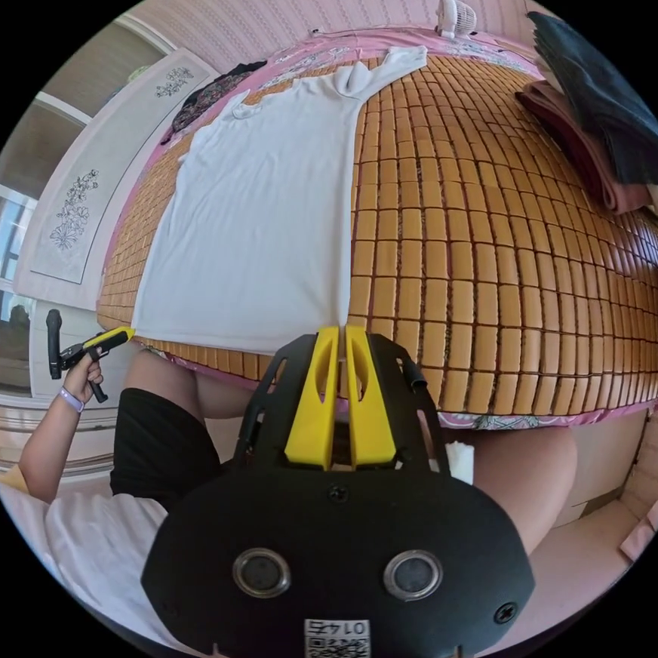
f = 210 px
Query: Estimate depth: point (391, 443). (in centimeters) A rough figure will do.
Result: 6 centimeters.
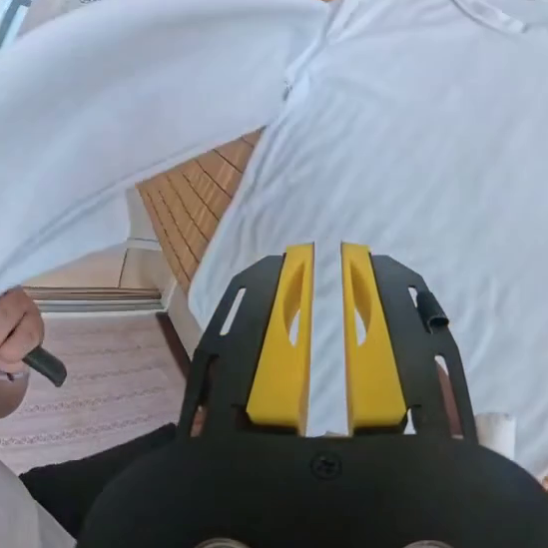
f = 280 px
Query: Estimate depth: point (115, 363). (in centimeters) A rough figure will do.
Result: 131 centimeters.
